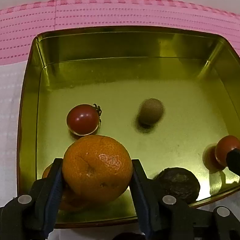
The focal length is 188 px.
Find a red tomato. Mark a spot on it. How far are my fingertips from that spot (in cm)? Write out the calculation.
Where the fingertips would meet: pixel (94, 162), depth ≈ 13.1 cm
Red tomato: pixel (83, 119), depth ≈ 15.6 cm
Ahead = object depth − fingertip depth = 15.6 − 13.1 = 2.5 cm
Right of the fingertips ≈ -1.0 cm
Down from the fingertips ≈ -3.0 cm
Total distance = √(ahead² + right² + down²) = √(2.5² + (-1.0)² + (-3.0)²) = 4.0 cm
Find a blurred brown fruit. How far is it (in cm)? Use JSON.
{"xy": [151, 112], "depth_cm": 16.6}
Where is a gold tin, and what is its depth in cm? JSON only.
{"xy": [28, 97], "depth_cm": 14.9}
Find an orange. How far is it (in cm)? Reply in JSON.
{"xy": [97, 172], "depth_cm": 9.4}
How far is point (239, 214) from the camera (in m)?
0.13
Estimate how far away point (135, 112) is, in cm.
18.8
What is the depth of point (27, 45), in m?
0.24
